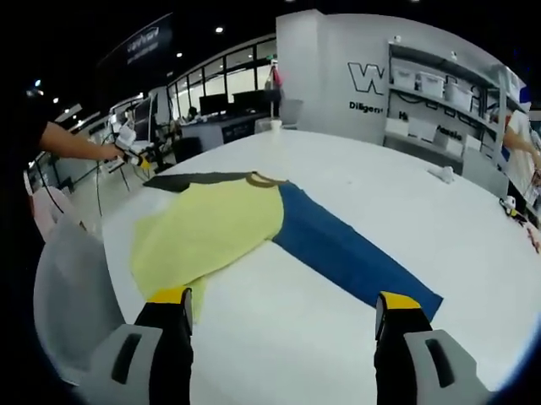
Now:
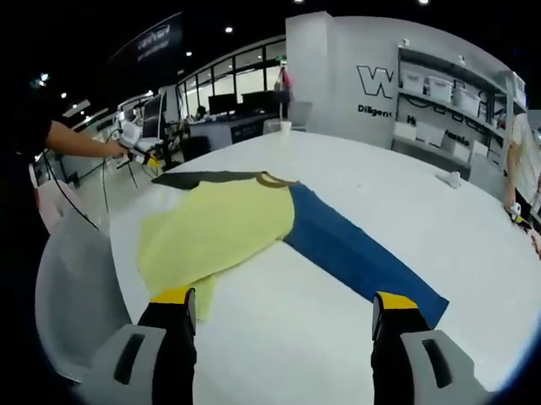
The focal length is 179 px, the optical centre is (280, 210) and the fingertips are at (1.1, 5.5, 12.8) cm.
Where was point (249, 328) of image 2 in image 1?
[241, 329]
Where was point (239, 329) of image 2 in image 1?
[232, 330]
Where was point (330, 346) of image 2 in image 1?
[321, 345]
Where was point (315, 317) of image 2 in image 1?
[306, 317]
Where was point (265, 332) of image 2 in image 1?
[257, 333]
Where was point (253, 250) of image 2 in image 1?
[243, 250]
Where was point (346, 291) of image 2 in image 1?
[336, 290]
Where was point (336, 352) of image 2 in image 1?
[327, 351]
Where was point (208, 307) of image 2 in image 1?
[200, 309]
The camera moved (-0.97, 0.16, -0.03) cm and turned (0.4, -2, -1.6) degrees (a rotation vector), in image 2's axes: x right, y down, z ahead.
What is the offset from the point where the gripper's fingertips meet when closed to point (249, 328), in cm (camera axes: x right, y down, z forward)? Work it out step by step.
Same point in image 1: (241, 329)
Lens distortion: too large to triangulate
Estimated depth ≈ 18.9 cm
Right of the camera ≈ -3.9 cm
Down from the camera ≈ 14.9 cm
Offset = (right, down, depth) − fingertips = (-3.9, 14.9, 18.9) − (1.1, 5.5, 12.8) = (-5.0, 9.4, 6.1) cm
If I closed now, would that point be between the fingertips? no
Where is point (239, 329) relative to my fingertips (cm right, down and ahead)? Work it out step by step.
Same point in image 1: (232, 330)
Lens distortion: too large to triangulate
Estimated depth ≈ 18.7 cm
Right of the camera ≈ -5.2 cm
Down from the camera ≈ 15.1 cm
Offset = (right, down, depth) − fingertips = (-5.2, 15.1, 18.7) − (1.1, 5.5, 12.8) = (-6.3, 9.6, 5.9) cm
If I closed now, would that point be between the fingertips? no
